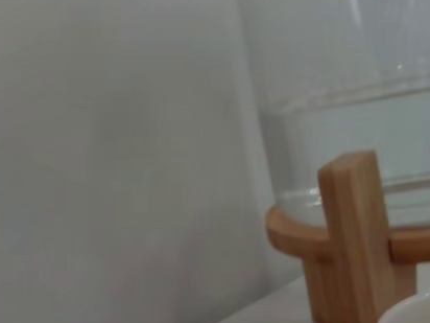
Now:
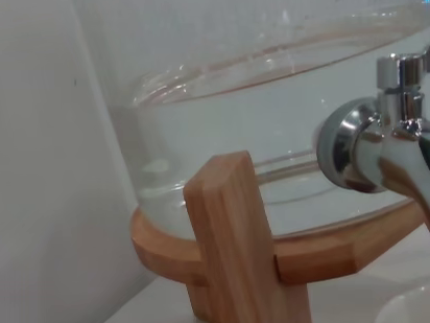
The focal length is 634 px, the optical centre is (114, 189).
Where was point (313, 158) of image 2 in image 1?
out of view
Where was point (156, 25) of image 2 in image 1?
[307, 51]
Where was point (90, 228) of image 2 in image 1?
[224, 235]
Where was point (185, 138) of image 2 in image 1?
[322, 141]
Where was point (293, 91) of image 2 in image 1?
[418, 106]
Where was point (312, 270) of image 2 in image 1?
[421, 252]
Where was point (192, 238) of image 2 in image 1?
[320, 224]
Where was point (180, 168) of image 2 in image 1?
[315, 166]
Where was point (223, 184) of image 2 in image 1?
[351, 169]
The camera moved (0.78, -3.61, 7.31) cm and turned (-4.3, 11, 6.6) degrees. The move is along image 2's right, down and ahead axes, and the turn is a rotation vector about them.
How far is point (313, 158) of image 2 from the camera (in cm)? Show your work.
In image 1: out of view, so can't triangulate
Depth: about 23.4 cm
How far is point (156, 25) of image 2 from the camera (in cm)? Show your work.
In image 1: (307, 51)
Lens distortion: small
Without the rotation = (307, 51) rotated by (4.3, -11, -6.6) degrees = (163, -8)
Disparity in y = -8 - 25 = -33 px
Pixels from centre = -8 - 189 = -197 px
Depth = (focal length * move down - pixels from centre * move ahead) / disparity = (634 * (-3.61) - (-197) * 7.31) / (-33) = (-2288.74 - (-1440.07)) / (-33) = -848.67 / (-33) = 25.7 cm
